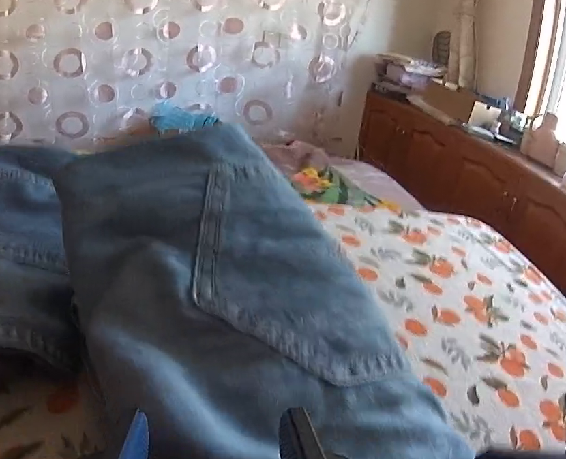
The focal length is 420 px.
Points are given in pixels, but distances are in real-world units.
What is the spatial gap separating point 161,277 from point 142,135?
1949 mm

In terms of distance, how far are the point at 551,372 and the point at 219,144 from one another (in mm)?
330

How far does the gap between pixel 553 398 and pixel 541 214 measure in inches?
51.73

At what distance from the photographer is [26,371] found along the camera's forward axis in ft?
0.591

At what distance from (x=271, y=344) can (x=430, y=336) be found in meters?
0.210

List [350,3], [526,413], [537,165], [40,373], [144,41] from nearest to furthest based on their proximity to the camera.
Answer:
[40,373] < [526,413] < [537,165] < [144,41] < [350,3]

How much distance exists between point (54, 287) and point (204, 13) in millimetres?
1926

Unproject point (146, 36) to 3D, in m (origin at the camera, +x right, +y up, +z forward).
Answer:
(-0.577, 0.927, 1.744)

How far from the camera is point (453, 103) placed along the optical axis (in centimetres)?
177.3

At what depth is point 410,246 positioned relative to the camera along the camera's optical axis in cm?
45.2

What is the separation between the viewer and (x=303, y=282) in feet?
0.572

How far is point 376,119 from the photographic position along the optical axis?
7.286ft

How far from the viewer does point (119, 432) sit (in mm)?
88

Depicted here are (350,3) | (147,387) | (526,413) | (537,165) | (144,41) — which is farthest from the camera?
(350,3)

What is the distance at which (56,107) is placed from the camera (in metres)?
1.714

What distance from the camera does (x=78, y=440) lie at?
174 mm

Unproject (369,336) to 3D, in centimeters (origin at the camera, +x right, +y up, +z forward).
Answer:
(3.5, -4.1, 16.2)

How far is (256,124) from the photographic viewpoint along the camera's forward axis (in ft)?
6.951

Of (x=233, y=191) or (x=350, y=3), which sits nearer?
(x=233, y=191)

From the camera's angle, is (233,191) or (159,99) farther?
(159,99)

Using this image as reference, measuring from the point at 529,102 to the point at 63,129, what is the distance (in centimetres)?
221.3

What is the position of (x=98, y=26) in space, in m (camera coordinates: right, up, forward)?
(-0.770, 0.968, 1.630)
